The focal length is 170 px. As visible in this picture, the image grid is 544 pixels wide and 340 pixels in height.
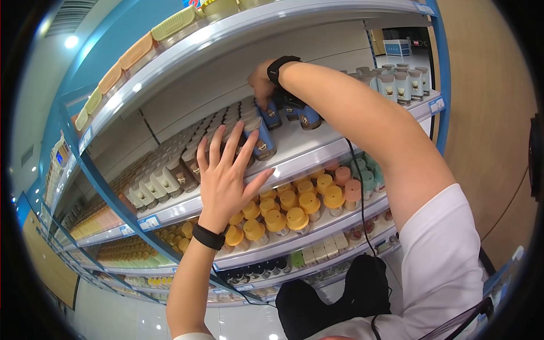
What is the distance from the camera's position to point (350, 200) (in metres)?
0.457

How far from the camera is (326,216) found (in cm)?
51.0

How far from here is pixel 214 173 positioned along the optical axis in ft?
0.969

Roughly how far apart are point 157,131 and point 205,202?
1.657 ft

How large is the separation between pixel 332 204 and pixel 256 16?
463 mm

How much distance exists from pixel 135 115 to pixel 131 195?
387 millimetres

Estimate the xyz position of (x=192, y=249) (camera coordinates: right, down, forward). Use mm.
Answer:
(-153, 161, 255)

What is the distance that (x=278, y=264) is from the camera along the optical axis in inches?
24.57

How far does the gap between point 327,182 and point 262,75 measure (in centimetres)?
35.3

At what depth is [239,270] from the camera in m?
0.615

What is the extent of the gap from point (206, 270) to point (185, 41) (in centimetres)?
38.2

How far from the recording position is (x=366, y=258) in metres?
0.801

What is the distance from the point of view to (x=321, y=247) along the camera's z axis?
0.629 metres

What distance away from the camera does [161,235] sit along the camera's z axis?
579 millimetres

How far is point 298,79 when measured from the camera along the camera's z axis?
0.746 ft

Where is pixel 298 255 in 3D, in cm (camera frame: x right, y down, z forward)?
(8.5, 39.8, 63.4)

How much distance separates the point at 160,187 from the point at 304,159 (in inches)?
13.31

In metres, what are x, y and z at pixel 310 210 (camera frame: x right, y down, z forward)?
(0.092, 0.143, 0.470)
